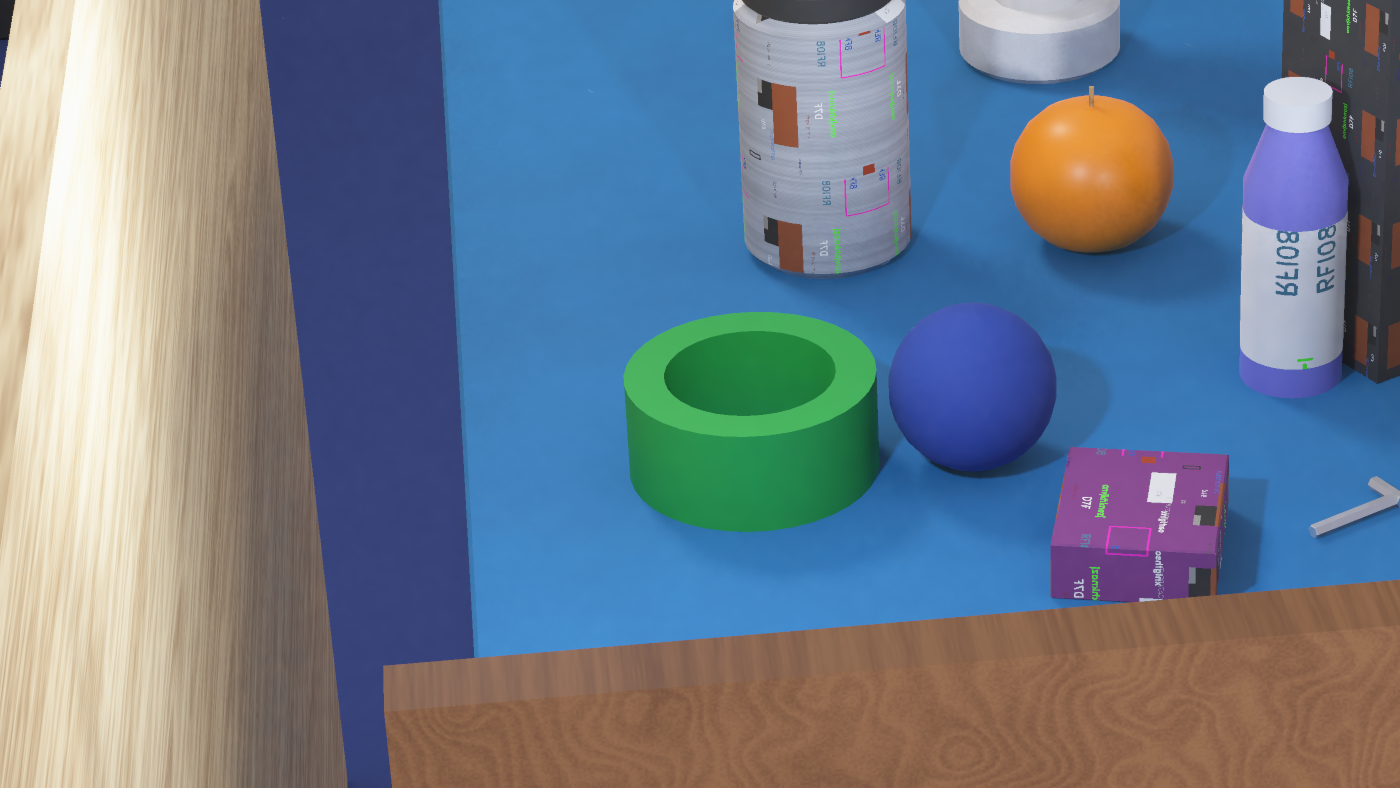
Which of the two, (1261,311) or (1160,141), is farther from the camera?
(1160,141)

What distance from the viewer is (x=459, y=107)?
213.9cm

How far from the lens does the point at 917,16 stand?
2.211 meters

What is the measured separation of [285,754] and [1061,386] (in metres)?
0.475

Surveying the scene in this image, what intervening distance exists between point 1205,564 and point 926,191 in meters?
0.406

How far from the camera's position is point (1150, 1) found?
2.213 m

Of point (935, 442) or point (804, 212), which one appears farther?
point (804, 212)

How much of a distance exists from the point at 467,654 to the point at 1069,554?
1.157 meters

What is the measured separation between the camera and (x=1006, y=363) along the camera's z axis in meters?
1.745

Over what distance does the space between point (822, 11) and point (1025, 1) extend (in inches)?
10.67

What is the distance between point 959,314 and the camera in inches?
69.32

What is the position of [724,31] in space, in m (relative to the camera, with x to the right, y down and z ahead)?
(0.013, -0.198, 2.206)

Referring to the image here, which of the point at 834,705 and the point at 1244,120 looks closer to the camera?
the point at 834,705

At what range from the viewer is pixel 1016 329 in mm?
1758

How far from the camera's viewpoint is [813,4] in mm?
1877

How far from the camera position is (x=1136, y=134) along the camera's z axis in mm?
1925

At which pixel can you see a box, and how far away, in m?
(1139, 525), 1.691 m

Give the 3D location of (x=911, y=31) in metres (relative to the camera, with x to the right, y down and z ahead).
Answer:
(0.115, -0.197, 2.194)
